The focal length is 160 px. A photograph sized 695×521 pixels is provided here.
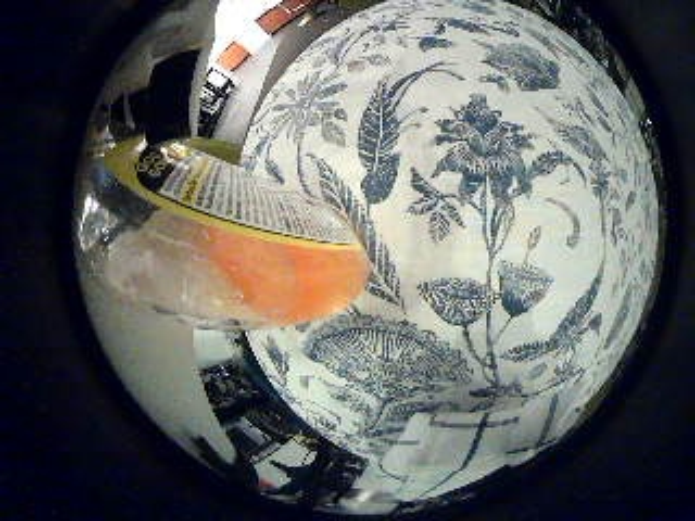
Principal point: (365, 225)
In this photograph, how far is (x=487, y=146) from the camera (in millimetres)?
86

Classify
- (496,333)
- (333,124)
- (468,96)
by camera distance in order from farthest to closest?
(333,124) → (468,96) → (496,333)

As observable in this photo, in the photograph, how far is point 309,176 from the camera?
12.7 cm

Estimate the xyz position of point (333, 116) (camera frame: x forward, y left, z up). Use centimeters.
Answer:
(12.7, 3.2, 8.9)

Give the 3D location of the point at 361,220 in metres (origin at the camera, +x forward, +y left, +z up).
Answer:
(0.108, 0.006, -0.002)

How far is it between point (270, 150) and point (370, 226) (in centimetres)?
13.9

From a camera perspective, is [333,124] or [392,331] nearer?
[392,331]

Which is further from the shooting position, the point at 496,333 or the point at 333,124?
the point at 333,124

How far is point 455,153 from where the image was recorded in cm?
9.3

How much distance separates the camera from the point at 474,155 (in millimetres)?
89

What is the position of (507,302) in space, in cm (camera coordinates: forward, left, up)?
(7.2, -8.2, -5.1)

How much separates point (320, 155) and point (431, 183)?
0.089m

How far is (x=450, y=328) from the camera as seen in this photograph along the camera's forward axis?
3.19 inches

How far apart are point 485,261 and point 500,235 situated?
1.8 centimetres

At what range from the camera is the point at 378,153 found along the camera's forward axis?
0.109m

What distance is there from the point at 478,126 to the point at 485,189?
45mm

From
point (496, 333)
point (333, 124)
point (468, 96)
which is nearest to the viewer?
point (496, 333)

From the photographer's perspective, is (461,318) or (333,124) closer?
(461,318)

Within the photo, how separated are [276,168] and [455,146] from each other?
154 millimetres

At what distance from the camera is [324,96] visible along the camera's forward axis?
13.4cm

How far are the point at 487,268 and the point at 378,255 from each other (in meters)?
0.066

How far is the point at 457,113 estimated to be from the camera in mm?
94

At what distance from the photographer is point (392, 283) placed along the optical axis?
0.096 m
